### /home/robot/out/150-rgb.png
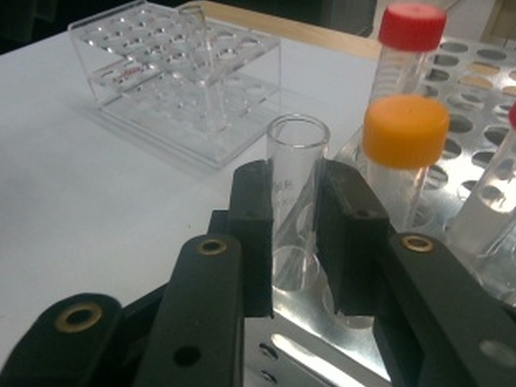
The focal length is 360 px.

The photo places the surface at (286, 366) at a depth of 14 centimeters.
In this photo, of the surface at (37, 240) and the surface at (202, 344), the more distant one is the surface at (37, 240).
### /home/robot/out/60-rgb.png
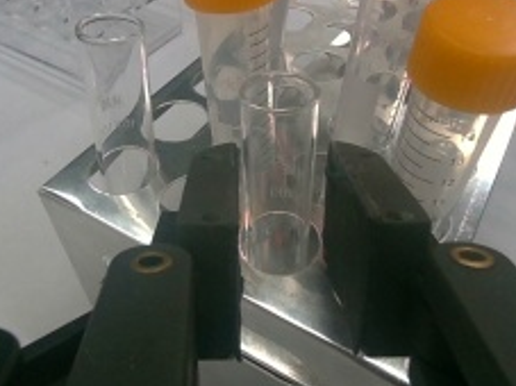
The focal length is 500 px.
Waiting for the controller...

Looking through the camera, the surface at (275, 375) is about 13 centimeters away.
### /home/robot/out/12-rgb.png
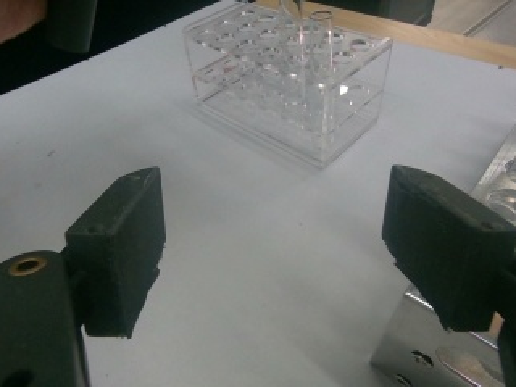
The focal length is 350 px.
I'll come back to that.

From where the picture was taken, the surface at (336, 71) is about 24 centimeters away.
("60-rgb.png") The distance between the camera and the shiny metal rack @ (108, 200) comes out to 13 centimeters.
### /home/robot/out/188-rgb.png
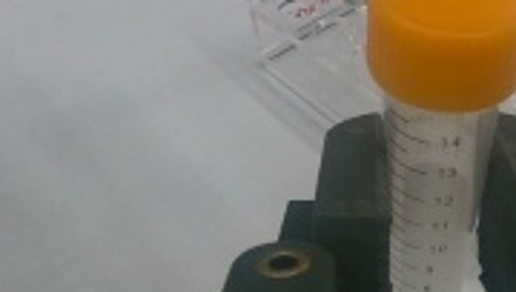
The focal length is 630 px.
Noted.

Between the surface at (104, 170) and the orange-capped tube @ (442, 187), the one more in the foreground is the orange-capped tube @ (442, 187).
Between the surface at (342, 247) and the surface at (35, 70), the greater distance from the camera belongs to the surface at (35, 70).
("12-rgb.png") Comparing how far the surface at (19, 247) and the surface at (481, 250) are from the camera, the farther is the surface at (19, 247).
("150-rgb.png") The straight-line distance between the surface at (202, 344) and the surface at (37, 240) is 22 centimeters.
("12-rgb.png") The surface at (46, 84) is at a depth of 40 centimeters.
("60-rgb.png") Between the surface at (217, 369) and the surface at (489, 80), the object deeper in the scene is the surface at (217, 369).
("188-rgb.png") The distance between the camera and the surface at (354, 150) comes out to 9 centimeters.
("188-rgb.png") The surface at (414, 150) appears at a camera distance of 8 centimeters.
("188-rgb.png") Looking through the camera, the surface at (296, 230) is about 9 centimeters away.
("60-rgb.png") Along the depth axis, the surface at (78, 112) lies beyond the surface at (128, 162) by 14 centimeters.
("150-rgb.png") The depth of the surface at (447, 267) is 6 centimeters.
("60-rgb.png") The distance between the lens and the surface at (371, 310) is 8 centimeters.
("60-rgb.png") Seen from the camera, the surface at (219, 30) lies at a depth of 11 centimeters.
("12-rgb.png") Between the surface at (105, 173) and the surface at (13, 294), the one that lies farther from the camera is the surface at (105, 173).
